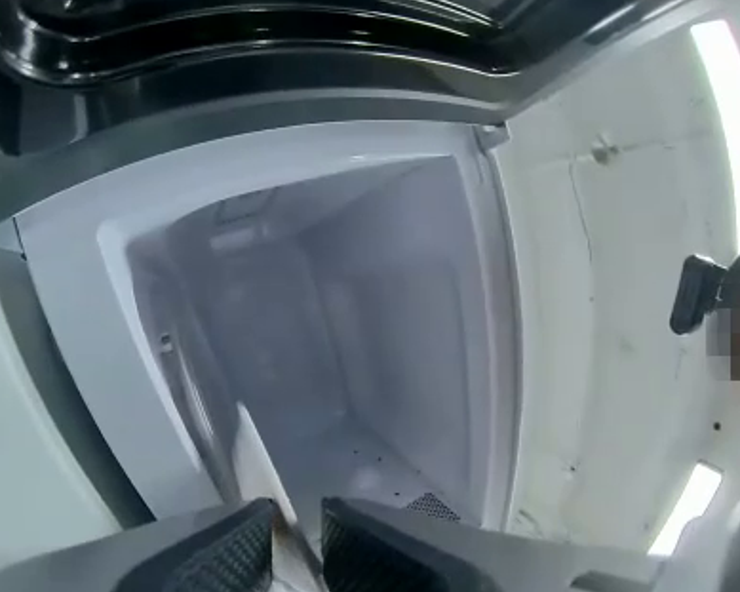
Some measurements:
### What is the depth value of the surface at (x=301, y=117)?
approximately 3.8 inches

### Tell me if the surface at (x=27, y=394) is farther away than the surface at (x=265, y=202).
no

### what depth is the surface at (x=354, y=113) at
approximately 4.2 inches

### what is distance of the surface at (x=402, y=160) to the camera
approximately 6.0 inches

